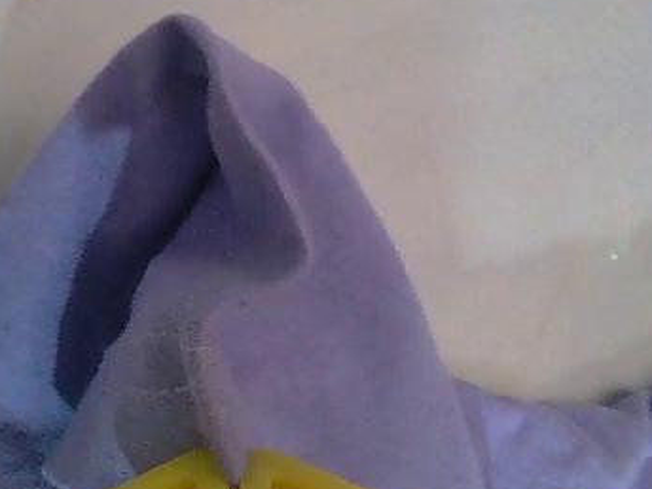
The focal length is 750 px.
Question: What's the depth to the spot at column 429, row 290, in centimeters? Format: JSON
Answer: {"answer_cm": 19.6}

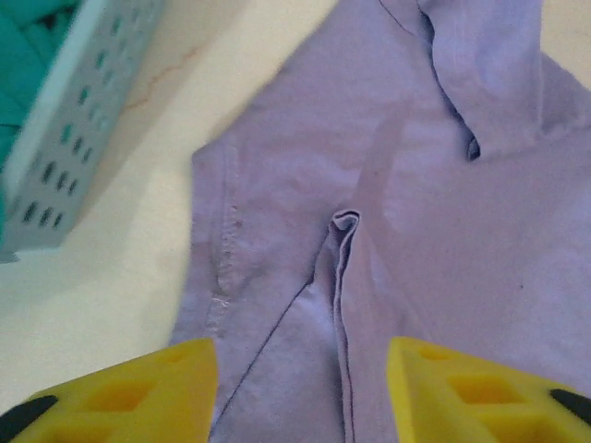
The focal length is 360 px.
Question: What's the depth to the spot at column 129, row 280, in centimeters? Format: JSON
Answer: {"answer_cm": 17.5}

